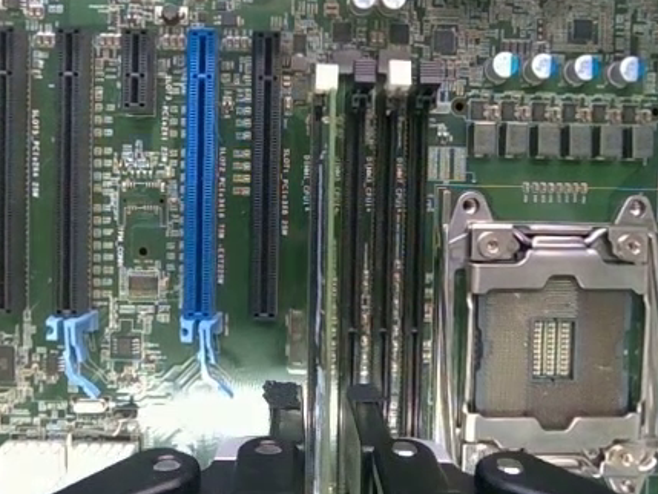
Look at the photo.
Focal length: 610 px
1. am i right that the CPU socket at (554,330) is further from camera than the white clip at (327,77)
Yes.
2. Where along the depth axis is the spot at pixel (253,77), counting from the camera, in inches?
7.5 in.
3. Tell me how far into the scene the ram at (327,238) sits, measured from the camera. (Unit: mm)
196 mm.
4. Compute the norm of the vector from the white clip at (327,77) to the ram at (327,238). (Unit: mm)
51 mm.
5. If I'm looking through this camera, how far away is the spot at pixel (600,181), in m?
0.205 m.
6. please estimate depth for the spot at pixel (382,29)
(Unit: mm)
195 mm.
